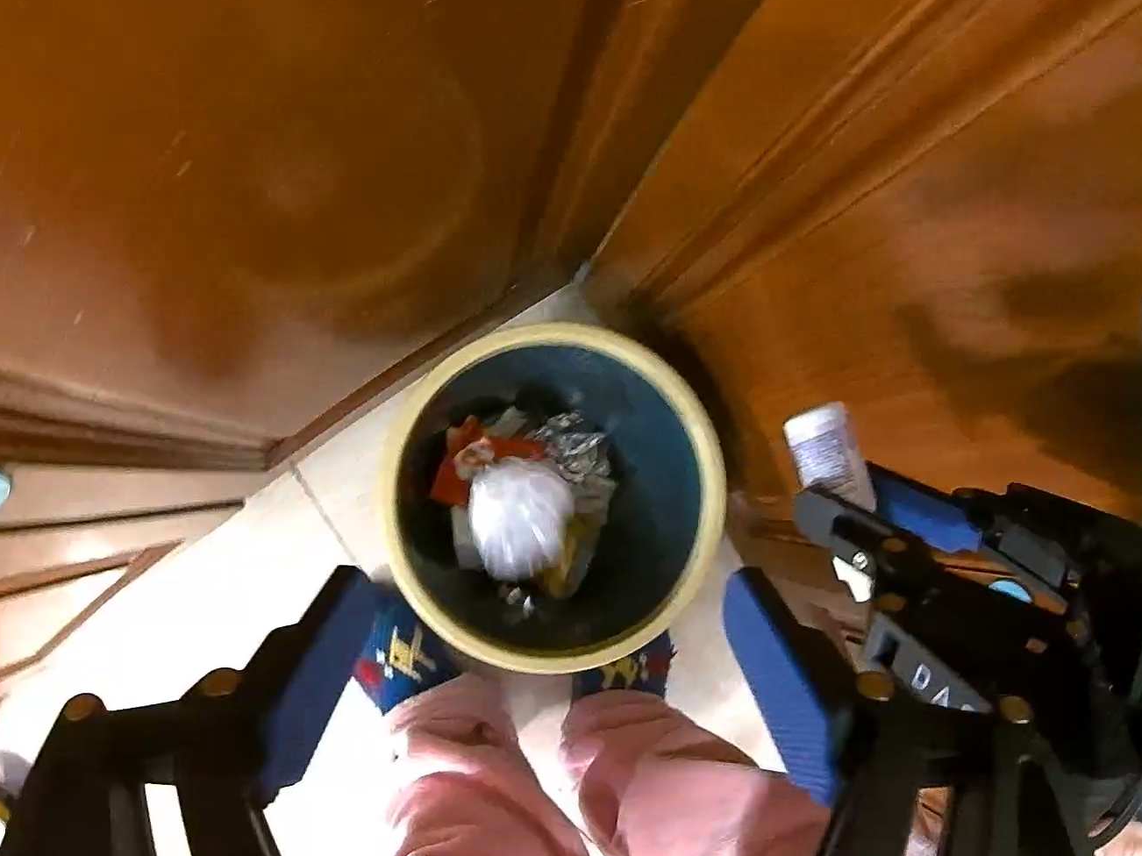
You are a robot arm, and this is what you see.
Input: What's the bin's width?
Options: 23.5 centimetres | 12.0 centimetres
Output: 23.5 centimetres
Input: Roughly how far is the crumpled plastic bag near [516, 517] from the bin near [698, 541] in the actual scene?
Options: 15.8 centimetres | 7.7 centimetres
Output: 15.8 centimetres
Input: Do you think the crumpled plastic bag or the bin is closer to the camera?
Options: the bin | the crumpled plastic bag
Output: the bin
